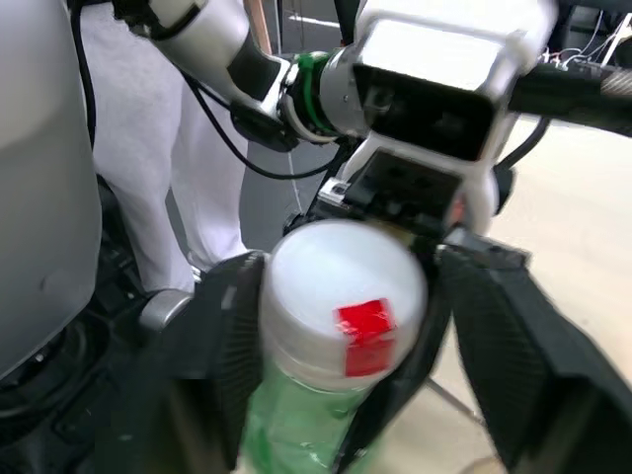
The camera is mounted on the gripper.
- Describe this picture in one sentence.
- A wrist camera view shows a green bottle with a white lid marked by red tape between black gripper fingers, with another robot arm behind it and a person in light-colored trousers nearby.
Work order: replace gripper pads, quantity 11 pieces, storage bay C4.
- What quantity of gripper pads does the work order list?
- 11 pieces
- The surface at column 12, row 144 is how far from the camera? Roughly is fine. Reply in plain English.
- Relative to the camera, the surface at column 12, row 144 sits at a depth of 7 inches.
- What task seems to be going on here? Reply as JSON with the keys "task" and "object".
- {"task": "gripping or handling a bottle with robot arms", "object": "green bottle with a white lid"}
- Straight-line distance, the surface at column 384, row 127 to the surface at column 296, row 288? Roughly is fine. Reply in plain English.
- From the surface at column 384, row 127 to the surface at column 296, row 288 it is 3 inches.
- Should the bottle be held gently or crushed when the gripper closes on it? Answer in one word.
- Gently
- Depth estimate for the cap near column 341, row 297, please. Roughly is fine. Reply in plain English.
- Looking through the camera, the cap near column 341, row 297 is about 3 inches away.
